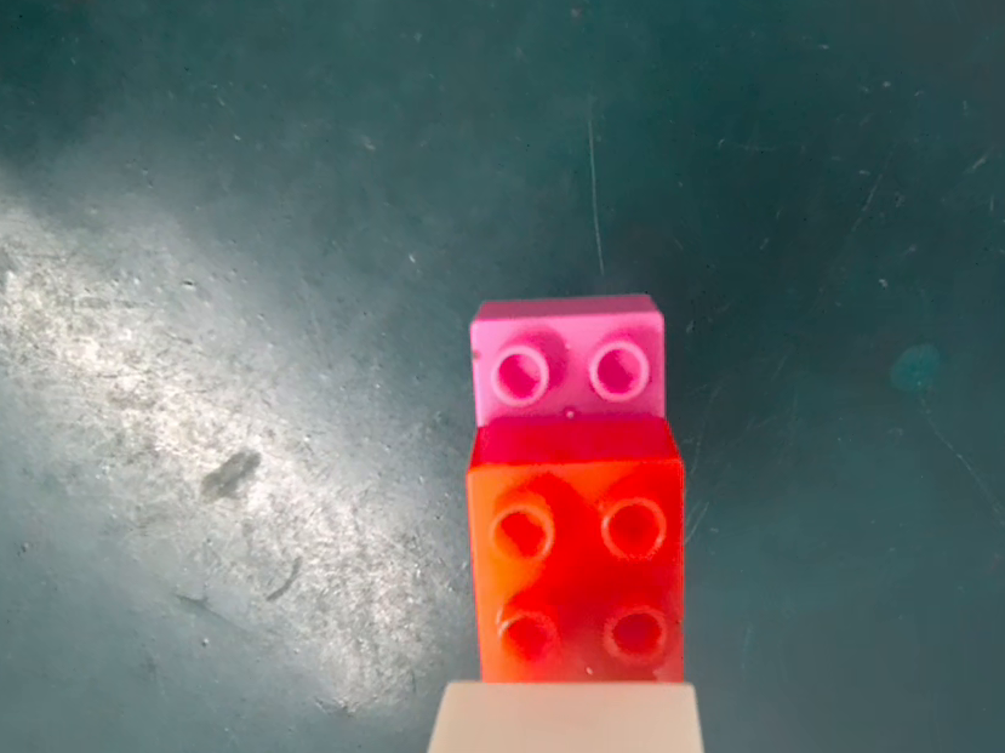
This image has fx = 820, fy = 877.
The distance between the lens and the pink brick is 0.135 m.
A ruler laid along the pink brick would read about 0.032 m.
